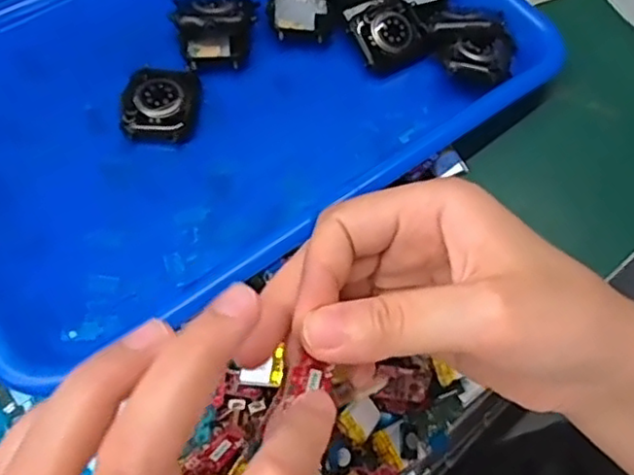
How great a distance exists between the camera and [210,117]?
34.4 cm

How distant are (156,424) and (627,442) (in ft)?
0.65

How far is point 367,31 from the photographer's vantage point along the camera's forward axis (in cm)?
35.7

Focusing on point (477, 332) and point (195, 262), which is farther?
point (195, 262)

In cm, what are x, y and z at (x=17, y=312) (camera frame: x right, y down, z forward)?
(-12.0, 2.9, 27.9)

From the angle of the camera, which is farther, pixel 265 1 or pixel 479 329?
pixel 265 1

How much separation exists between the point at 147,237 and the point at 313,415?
15.3cm

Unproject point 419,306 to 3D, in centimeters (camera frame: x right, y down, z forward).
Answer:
(3.0, 2.0, 19.3)

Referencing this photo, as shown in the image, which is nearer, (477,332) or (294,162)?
(477,332)

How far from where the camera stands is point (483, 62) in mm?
350

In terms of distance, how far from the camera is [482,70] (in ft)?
1.14

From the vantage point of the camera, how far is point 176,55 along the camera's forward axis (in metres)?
0.35

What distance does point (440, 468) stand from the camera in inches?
11.75

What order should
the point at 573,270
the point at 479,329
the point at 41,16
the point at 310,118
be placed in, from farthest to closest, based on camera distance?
1. the point at 41,16
2. the point at 310,118
3. the point at 573,270
4. the point at 479,329

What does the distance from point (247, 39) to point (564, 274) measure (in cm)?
22.8

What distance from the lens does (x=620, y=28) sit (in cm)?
38.1

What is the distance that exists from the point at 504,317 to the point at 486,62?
0.675 ft

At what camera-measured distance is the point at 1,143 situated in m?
0.33

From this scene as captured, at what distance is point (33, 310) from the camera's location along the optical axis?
0.925 ft

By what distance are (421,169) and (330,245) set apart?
0.465ft

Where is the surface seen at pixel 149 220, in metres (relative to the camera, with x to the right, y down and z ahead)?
(-0.078, -0.009, 0.318)

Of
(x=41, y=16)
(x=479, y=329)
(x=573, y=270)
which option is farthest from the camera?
(x=41, y=16)

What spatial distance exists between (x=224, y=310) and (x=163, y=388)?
0.03m
